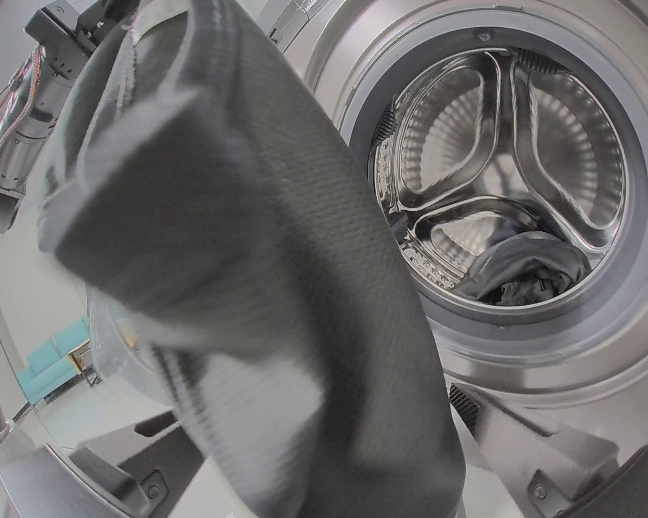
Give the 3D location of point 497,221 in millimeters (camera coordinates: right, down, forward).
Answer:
(357, -86, 371)

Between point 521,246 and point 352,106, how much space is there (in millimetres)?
273

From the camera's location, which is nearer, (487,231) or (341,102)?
(341,102)

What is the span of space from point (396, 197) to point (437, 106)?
9.14 inches

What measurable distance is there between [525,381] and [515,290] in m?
0.117

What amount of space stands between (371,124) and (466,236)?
35.4 cm

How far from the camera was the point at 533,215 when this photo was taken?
29.6 cm

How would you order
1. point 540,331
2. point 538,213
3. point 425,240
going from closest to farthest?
point 540,331 → point 538,213 → point 425,240

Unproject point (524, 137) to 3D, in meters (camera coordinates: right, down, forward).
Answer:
(0.340, -0.222, 0.258)

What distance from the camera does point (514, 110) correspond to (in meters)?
0.256

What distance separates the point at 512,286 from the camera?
8.67 inches

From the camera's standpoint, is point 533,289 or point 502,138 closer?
point 533,289

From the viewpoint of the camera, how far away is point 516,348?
15.7cm

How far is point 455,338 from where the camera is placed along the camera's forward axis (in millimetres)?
210

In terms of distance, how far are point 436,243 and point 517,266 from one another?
29.4 centimetres

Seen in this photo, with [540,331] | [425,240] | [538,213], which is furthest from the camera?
[425,240]

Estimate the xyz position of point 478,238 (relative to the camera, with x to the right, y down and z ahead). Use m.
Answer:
(0.340, -0.050, 0.413)

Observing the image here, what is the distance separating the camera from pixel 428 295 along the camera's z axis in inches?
10.98

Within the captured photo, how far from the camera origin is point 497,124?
11.32 inches

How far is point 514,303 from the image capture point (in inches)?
8.50

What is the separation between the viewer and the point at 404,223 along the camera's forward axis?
0.498m

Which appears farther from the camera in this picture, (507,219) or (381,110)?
(507,219)

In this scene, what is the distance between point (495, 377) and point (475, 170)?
36.7 centimetres
